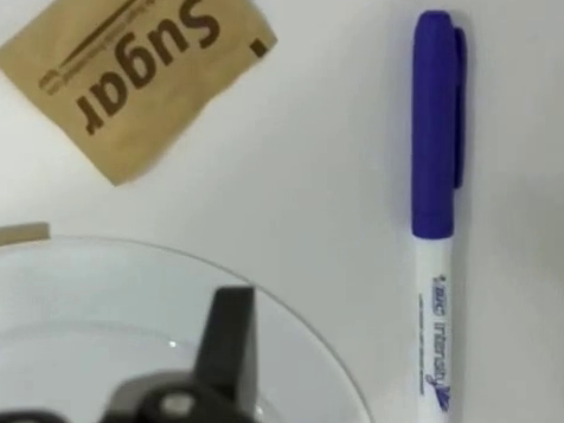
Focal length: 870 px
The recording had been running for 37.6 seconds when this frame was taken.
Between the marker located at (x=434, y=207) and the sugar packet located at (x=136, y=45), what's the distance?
9.5 cm.
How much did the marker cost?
Can't tell from the photo.
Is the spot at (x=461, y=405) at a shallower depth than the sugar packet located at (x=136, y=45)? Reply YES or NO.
NO.
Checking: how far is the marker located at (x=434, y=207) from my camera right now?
25.0 cm.
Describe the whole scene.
A brown packet with dark printing and a capped pen with a white barrel and a bluish-purple cap lie on a pale surface. A clear round dish is at the lower left, with dark gripper parts in front of it.
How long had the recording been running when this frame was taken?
It had been running for 37.6 seconds.
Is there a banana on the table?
No, there isn't.
